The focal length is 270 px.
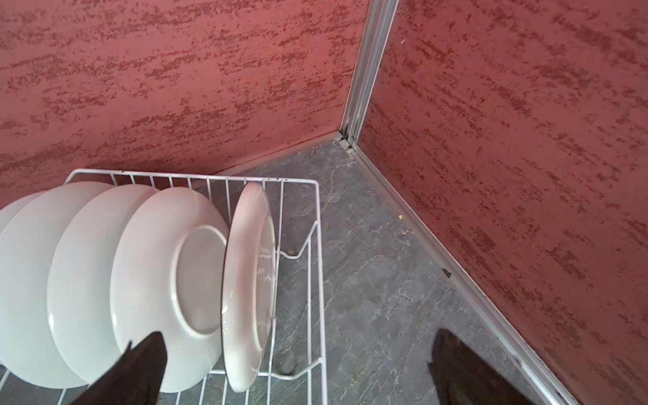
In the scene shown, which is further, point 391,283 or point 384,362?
point 391,283

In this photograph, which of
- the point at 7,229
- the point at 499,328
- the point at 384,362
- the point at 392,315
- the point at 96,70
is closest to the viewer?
the point at 7,229

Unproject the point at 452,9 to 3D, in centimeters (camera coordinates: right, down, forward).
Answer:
(17.0, -24.4, 37.7)

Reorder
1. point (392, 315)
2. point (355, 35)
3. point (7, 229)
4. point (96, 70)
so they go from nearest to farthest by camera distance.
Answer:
point (7, 229), point (96, 70), point (392, 315), point (355, 35)

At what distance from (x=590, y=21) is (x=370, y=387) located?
1.416ft

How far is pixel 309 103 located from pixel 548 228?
40.9 cm

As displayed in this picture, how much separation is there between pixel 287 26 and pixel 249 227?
30.8cm

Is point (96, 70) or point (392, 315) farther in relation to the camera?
point (392, 315)

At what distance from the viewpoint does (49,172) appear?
33.9 centimetres

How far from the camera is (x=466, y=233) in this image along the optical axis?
0.49 m

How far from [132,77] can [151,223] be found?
0.20 meters

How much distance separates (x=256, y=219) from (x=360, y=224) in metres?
0.26

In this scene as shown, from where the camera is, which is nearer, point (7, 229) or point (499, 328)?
point (7, 229)

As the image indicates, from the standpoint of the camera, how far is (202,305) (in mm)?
277

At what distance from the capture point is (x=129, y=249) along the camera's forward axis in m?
0.22

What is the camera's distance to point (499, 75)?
36.0cm

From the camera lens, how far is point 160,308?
229mm

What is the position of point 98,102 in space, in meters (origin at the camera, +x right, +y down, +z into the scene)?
(-0.288, -0.120, 0.313)

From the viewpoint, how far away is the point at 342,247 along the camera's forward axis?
45.5 centimetres

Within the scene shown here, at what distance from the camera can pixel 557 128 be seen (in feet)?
1.09

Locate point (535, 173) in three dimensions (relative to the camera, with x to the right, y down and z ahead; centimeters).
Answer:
(26.2, -3.5, 36.9)

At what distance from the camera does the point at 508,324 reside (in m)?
0.47

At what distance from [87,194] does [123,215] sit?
0.06 m
